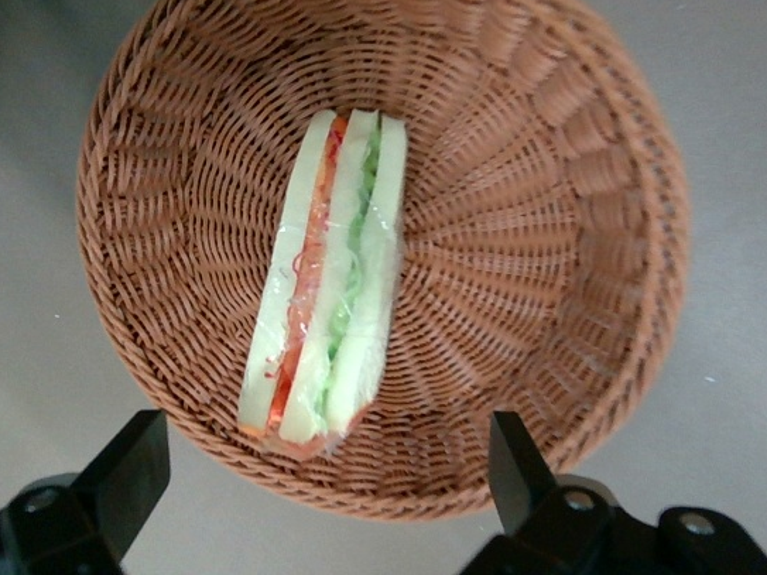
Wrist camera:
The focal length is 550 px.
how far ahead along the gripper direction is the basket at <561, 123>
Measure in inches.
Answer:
4.1 in
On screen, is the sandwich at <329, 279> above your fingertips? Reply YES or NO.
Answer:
YES
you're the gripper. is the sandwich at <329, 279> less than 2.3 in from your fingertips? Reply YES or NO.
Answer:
NO
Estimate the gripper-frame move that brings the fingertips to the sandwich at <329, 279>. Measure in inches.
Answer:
Left by 0.2 in, then up by 1.0 in, then forward by 2.8 in
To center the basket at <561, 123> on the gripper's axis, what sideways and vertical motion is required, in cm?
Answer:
Right by 9.9 cm, then up by 9.1 cm
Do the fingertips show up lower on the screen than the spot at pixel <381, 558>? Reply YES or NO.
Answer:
NO
